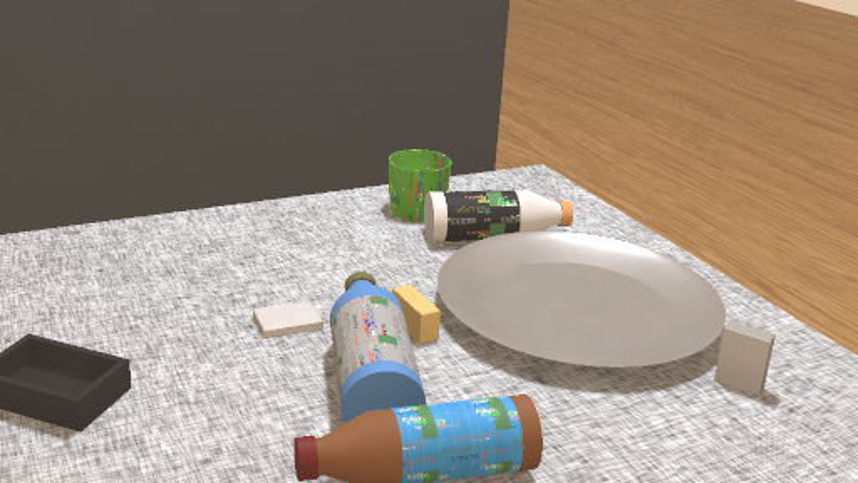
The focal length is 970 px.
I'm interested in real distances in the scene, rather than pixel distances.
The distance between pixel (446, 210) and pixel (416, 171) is 3 inches.
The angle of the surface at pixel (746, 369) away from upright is 0°.
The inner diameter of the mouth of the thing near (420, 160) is 3 inches.
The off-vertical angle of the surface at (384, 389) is 0°.
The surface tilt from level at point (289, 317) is 2°.
